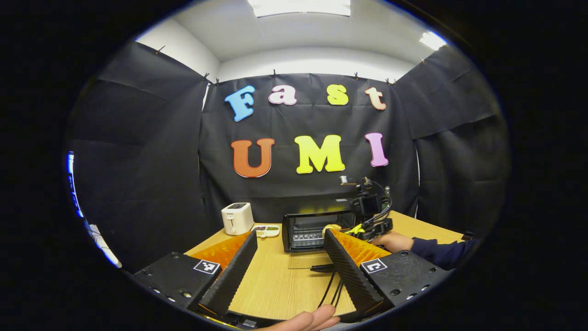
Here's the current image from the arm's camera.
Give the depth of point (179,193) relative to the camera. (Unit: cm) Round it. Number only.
75
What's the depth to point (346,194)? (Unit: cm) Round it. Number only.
97
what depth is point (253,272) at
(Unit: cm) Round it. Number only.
36
